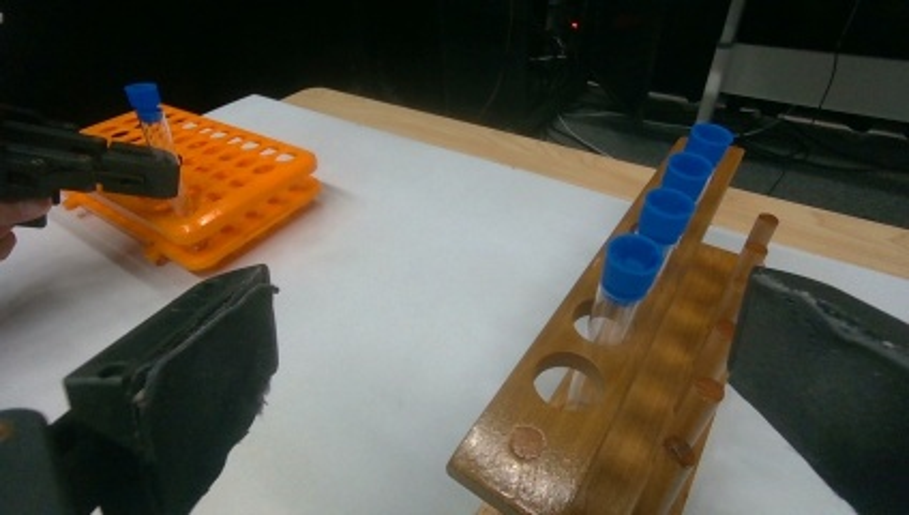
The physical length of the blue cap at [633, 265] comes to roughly 2 centimeters.
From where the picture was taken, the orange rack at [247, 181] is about 35 centimeters away.
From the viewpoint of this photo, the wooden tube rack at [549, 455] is 13 centimeters away.
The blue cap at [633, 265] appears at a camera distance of 14 centimeters.
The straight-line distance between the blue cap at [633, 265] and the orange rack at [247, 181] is 30 centimeters.
